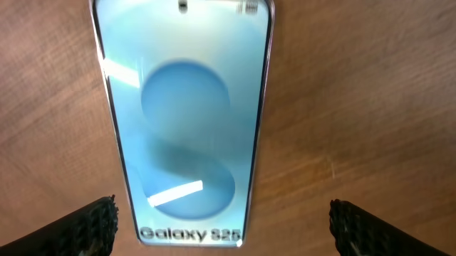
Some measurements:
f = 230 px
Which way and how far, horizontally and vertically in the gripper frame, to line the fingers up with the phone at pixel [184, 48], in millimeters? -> Left 17 mm and up 60 mm.
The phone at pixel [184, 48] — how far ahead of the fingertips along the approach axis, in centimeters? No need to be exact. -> 3 cm.
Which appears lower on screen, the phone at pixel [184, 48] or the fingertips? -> The fingertips.
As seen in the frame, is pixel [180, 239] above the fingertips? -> No.
